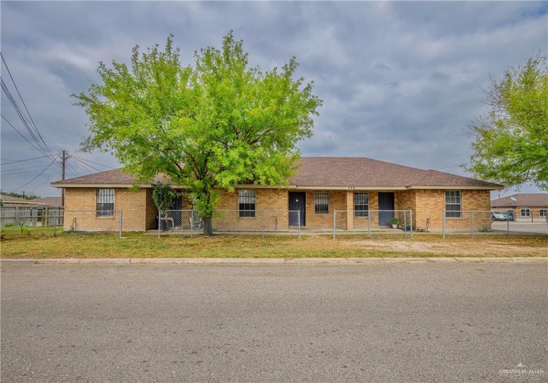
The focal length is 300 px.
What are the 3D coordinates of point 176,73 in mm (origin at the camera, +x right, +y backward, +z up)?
(-4462, -13945, 5446)

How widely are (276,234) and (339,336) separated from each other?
12698 millimetres

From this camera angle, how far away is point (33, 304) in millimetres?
4934

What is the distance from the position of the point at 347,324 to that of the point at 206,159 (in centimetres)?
1167

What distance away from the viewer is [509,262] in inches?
354

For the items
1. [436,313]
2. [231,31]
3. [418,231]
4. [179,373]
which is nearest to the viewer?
[179,373]

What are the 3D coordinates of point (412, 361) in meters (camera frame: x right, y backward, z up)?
(1.43, -3.14, -1.76)

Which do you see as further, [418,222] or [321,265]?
[418,222]

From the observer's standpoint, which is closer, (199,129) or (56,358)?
(56,358)

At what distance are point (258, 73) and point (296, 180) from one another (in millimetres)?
7198

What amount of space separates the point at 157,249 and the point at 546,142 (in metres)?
16.8

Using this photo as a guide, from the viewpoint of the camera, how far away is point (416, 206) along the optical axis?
1817cm

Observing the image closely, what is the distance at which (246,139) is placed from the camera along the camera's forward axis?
13836 mm

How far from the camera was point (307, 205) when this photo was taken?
2017 centimetres

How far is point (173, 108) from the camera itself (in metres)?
13.1

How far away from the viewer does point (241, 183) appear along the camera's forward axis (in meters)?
17.9

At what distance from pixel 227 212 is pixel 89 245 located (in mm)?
8024

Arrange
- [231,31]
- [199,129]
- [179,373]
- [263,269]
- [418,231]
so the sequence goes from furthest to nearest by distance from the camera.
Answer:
1. [418,231]
2. [231,31]
3. [199,129]
4. [263,269]
5. [179,373]

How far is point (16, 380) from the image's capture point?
2.79 meters

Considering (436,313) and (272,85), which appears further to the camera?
(272,85)

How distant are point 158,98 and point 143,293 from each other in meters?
9.68

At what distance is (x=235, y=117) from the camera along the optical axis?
488 inches

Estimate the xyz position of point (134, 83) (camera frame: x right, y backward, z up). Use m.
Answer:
(-6.39, -13.92, 4.95)
